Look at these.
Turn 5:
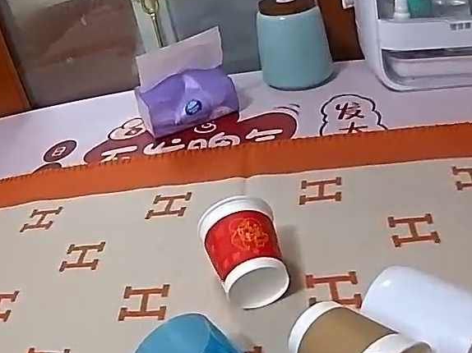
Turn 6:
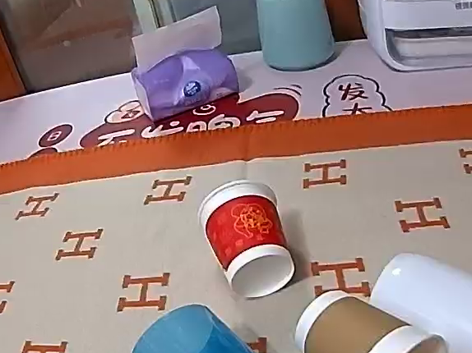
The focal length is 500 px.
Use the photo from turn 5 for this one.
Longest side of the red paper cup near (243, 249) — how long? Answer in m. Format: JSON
{"answer_m": 0.10}
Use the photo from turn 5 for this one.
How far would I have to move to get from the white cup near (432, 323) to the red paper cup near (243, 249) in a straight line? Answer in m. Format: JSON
{"answer_m": 0.16}
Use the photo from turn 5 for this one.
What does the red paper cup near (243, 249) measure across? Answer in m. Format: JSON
{"answer_m": 0.06}
